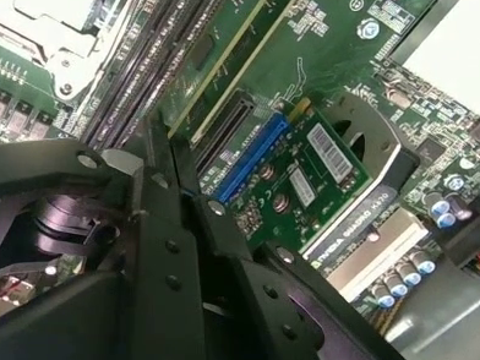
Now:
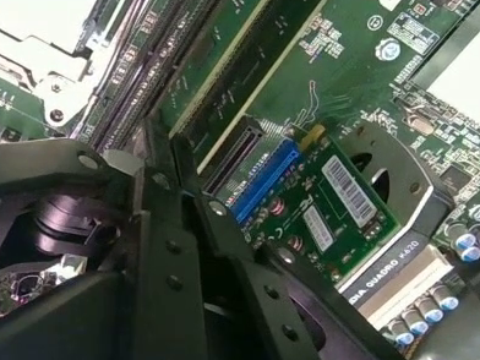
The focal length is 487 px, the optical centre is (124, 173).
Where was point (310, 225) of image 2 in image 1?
[295, 186]
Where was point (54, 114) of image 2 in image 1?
[63, 88]
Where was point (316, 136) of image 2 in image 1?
[303, 108]
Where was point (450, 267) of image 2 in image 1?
[425, 231]
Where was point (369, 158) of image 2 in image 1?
[348, 124]
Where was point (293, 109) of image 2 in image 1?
[282, 84]
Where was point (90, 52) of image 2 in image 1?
[97, 29]
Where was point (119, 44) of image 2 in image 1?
[124, 23]
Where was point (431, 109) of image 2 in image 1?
[408, 84]
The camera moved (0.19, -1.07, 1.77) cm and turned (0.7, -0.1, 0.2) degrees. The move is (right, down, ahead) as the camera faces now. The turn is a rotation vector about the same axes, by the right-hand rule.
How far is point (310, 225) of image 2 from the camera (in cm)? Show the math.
Match in image 1: (295, 186)
Lens distortion: small
Corrected for the turn = (295, 186) rotated by (-0.7, 0.1, -0.2) degrees = (296, 191)
Disparity in y = 191 - 225 = -34 px
Pixels from centre = 191 - 173 = 18 px
Depth = (focal length · move down - pixels from centre · move ahead) / disparity = (487 · (-1.07) - 18 · 1.77) / (-34) = (-521.09 - 31.86) / (-34) = -552.95 / (-34) = 16.3 cm
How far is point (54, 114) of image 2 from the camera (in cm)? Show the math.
Match in image 1: (63, 88)
Lens distortion: small
Corrected for the turn = (63, 88) rotated by (-0.7, 0.1, -0.2) degrees = (64, 94)
Disparity in y = 94 - 114 = -20 px
Pixels from centre = 94 - 173 = -79 px
Depth = (focal length · move down - pixels from centre · move ahead) / disparity = (487 · (-1.07) - (-79) · 1.77) / (-20) = (-521.09 - (-139.83)) / (-20) = -381.26 / (-20) = 19.1 cm
